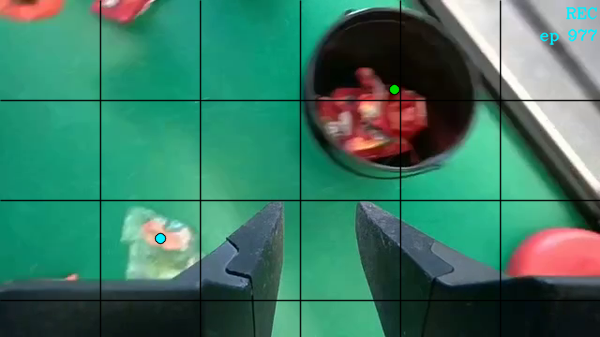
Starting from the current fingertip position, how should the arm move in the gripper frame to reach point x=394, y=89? 0.094 metres right, then 0.017 metres up, then 0.248 metres forward
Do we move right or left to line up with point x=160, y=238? left
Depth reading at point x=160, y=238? 0.328 metres
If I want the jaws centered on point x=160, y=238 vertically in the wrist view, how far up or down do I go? 0.132 metres down
